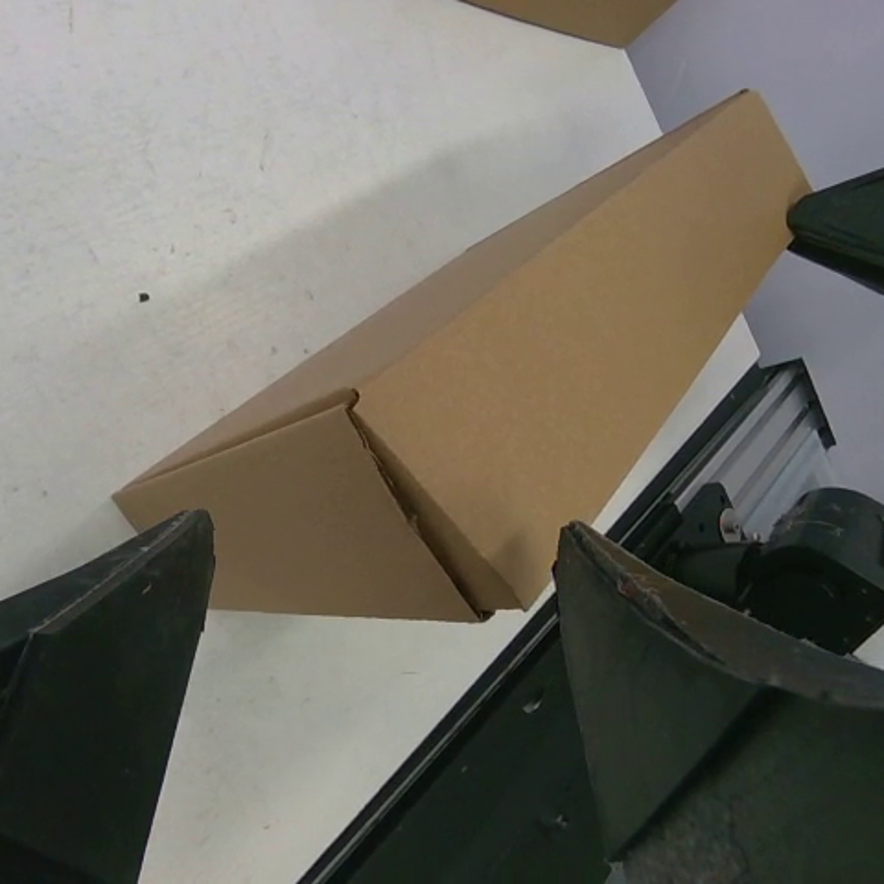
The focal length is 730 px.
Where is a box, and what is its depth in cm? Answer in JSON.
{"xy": [402, 477], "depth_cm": 15.0}
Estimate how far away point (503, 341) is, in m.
0.173
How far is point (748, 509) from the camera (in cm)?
57.9
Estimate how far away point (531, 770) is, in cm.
39.7
